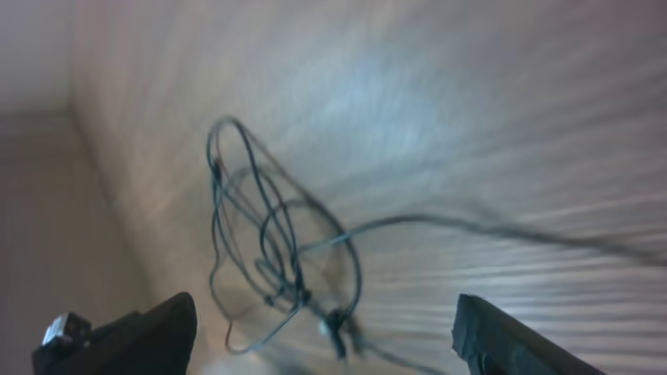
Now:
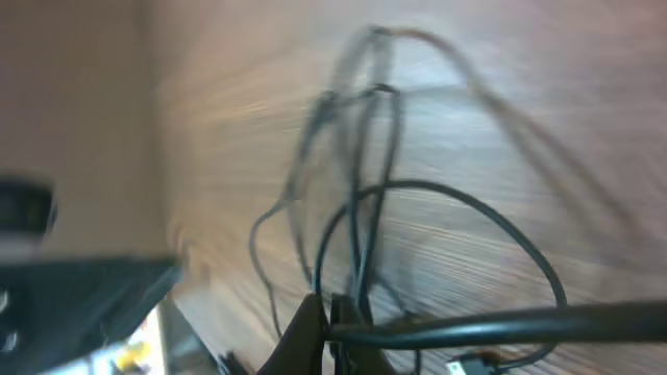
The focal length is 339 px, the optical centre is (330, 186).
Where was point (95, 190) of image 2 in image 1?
[88, 308]
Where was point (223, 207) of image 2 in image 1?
[192, 273]
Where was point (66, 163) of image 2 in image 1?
[55, 294]
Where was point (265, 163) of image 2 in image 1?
[202, 223]
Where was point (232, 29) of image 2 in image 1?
[148, 138]
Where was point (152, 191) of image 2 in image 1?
[140, 290]
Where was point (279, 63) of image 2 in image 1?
[183, 150]
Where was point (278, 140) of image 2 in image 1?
[203, 203]
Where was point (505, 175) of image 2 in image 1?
[302, 170]
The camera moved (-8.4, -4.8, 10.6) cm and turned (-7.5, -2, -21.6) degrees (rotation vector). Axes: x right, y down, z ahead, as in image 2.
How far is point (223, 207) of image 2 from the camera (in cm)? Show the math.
Same point in image 1: (192, 273)
Lens distortion: small
Corrected for the turn = (192, 273) rotated by (7.5, 2, 21.6) degrees = (194, 175)
Disparity in y = 175 - 207 = -32 px
Pixels from centre = 175 - 186 = -11 px
Depth = (focal length * move down - pixels from centre * move ahead) / disparity = (339 * (-4.8) - (-11) * 10.6) / (-32) = (-1627.2 - (-116.6)) / (-32) = -1510.6 / (-32) = 47.2 cm
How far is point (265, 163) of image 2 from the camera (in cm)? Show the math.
Same point in image 1: (202, 223)
Lens distortion: small
Corrected for the turn = (202, 223) rotated by (7.5, 2, 21.6) degrees = (218, 132)
Disparity in x = 218 - 265 = -47 px
Pixels from centre = 218 - 330 = -112 px
Depth = (focal length * move right - pixels from centre * move ahead) / disparity = (339 * (-8.4) - (-112) * 10.6) / (-47) = (-2847.6 - (-1187.2)) / (-47) = -1660.4 / (-47) = 35.3 cm
